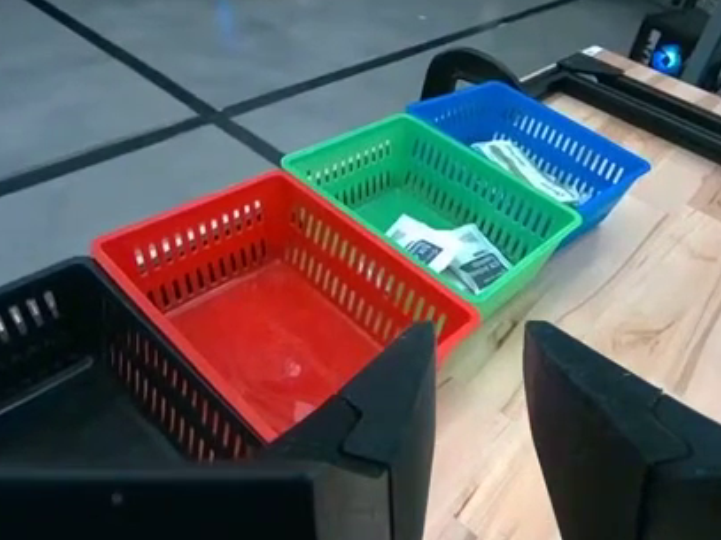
Q1. distance left right from fingers to the green bin at (394, 169)? Round it.
A1. 0.04 m to the left.

Q2. Tell me how far the end effector's fingertips are from the blue bin at (484, 112). Round it.
A2. That's about 0.40 m.

Q3. fingertips to the green bin at (394, 169), forward component along the tool axis only? Round it.
A3. About 0.32 m.

